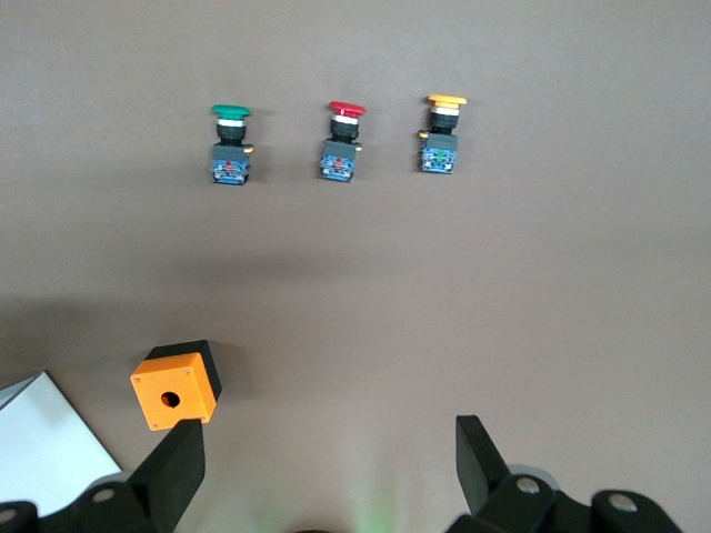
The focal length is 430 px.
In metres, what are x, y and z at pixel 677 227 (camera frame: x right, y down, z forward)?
(0.384, -0.050, 0.512)

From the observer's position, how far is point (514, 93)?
454 millimetres

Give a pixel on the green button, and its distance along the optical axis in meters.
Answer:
(229, 142), 0.440 meters

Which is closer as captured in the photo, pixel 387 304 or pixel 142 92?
pixel 142 92

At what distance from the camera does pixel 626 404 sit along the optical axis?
59.7cm

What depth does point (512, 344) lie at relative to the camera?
1.828 ft

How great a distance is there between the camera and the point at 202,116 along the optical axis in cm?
45.0

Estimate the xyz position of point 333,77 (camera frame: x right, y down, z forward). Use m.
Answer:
(-0.025, -0.197, 0.442)

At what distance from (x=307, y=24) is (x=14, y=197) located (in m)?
0.368

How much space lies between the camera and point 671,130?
0.474 meters

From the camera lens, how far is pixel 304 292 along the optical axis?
0.521 m

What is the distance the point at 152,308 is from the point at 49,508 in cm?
23.7

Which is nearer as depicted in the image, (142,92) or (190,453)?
(190,453)

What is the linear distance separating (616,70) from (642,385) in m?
0.414

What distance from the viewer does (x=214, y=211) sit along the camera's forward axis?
19.04 inches

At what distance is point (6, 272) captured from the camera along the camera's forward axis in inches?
19.52

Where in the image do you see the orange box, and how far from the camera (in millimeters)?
(173, 390), 486 millimeters

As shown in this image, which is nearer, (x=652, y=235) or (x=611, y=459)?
(x=652, y=235)

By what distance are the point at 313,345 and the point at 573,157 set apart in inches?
14.90
